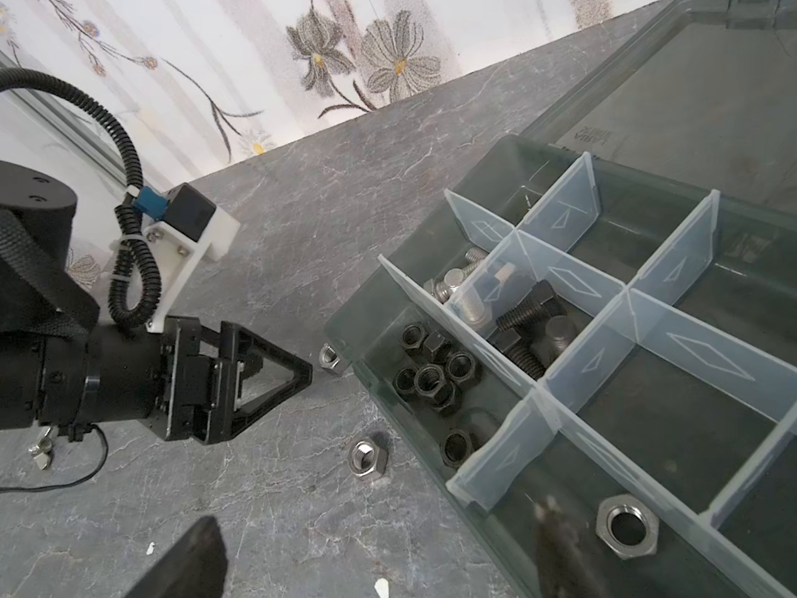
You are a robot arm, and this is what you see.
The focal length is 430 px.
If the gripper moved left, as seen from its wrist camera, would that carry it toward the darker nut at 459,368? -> No.
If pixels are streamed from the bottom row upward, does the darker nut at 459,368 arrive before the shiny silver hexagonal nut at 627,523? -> No.
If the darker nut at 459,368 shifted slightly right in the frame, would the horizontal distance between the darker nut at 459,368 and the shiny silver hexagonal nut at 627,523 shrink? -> Yes.
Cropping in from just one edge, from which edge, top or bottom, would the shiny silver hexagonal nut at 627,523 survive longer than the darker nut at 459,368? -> Top.
